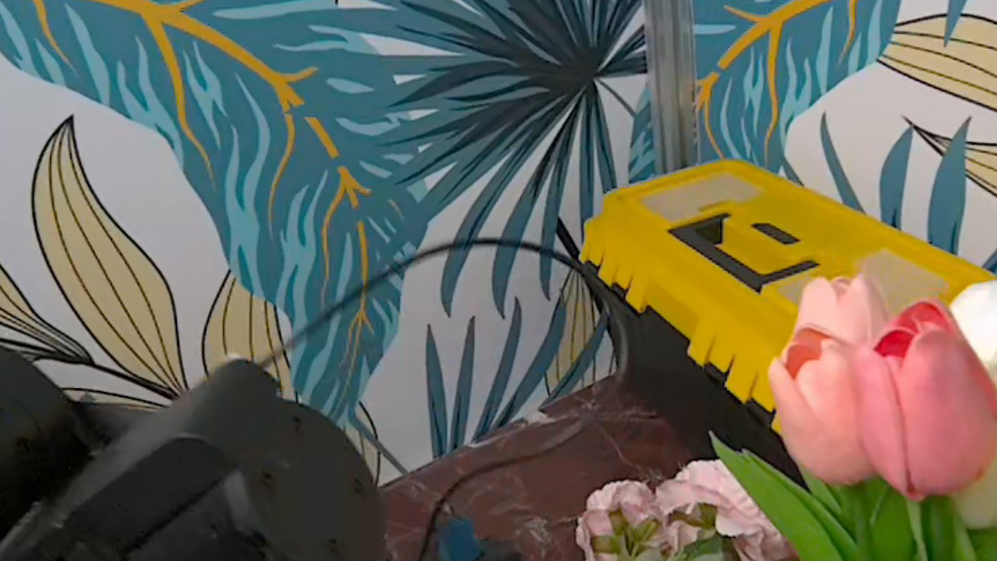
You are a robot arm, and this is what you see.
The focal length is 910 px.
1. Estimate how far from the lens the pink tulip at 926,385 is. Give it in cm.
23.0
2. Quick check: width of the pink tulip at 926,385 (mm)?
35
